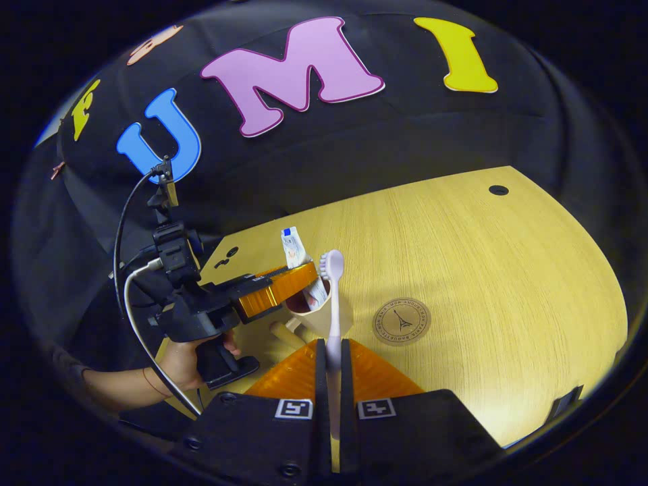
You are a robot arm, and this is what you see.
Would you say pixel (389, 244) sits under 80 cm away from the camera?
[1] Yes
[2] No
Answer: [1] Yes
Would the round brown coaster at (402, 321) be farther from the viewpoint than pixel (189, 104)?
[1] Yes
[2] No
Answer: [2] No
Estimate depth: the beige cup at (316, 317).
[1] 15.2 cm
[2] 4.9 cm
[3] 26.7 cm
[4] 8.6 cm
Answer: [3] 26.7 cm
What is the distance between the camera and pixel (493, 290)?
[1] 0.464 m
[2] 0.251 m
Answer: [2] 0.251 m
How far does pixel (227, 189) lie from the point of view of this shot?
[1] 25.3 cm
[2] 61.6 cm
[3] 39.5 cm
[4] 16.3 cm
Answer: [2] 61.6 cm
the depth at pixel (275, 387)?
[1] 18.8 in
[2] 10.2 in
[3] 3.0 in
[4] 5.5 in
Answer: [3] 3.0 in
